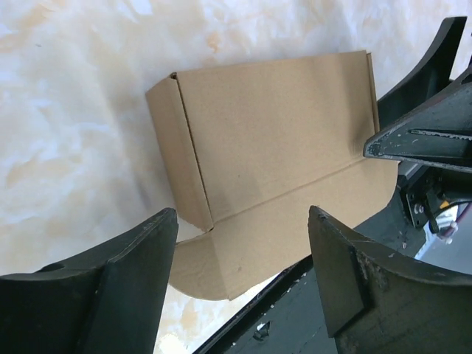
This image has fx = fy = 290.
### Does the box @ x=261, y=140 measure less than 4 inches from side to side? Reply YES or NO.
NO

### Please tell me the depth of the box @ x=261, y=140 as seen from the camera. Use inches. Digits only.
7.3

